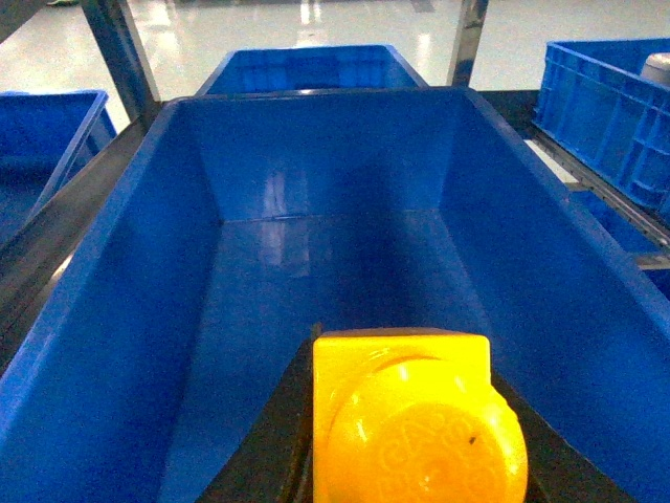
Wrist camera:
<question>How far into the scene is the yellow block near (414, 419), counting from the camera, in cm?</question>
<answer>6.2 cm</answer>
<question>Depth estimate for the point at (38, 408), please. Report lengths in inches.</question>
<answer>8.2 in</answer>
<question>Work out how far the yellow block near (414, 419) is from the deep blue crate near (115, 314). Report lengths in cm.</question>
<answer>28.6 cm</answer>
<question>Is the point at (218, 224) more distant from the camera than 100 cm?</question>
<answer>Nope</answer>
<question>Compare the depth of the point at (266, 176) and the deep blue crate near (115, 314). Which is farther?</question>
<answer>The point at (266, 176)</answer>
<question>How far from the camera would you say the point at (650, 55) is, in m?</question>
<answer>0.847 m</answer>
